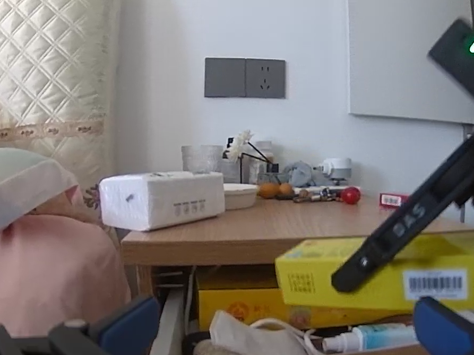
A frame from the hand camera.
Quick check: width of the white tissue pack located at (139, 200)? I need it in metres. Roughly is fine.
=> 0.06 metres.
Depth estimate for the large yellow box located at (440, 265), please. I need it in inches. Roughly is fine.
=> 9 inches.
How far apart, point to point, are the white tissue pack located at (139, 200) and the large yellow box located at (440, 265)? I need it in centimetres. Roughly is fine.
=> 30 centimetres.
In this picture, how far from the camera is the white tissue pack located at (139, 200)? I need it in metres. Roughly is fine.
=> 0.40 metres.
